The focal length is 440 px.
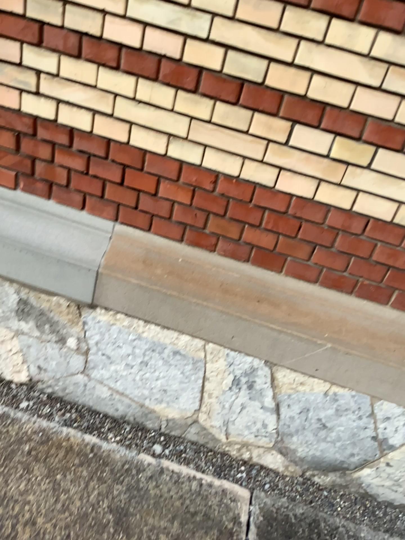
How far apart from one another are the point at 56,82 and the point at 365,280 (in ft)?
3.97

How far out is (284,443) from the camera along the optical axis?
1.80 m

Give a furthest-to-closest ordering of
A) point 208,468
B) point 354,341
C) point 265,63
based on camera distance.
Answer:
point 208,468 > point 354,341 > point 265,63

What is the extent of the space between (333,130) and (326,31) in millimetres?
265

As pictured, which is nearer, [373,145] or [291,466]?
[373,145]

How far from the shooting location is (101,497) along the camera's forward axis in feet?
5.26

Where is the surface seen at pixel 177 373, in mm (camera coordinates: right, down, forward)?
(-97, 429, 1745)

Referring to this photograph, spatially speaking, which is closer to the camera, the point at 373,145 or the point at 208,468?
the point at 373,145

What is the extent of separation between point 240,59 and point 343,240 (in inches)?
25.7

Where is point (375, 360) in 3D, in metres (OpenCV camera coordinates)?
(0.60, 0.33, 1.53)

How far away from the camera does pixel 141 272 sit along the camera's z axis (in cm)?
159

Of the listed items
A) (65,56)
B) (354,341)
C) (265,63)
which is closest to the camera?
(265,63)

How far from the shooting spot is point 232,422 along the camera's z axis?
181 cm

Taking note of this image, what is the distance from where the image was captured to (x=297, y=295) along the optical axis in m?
1.58

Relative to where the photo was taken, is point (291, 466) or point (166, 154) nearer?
point (166, 154)

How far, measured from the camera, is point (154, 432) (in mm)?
1885

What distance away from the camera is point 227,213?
150 cm

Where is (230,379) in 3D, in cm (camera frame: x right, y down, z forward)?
(11, 44, 170)

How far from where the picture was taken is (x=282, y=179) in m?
1.41

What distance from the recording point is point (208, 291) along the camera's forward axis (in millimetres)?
1577

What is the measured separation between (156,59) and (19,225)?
78 cm

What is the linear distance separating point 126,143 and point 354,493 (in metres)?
1.64

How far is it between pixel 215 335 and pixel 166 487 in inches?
24.6
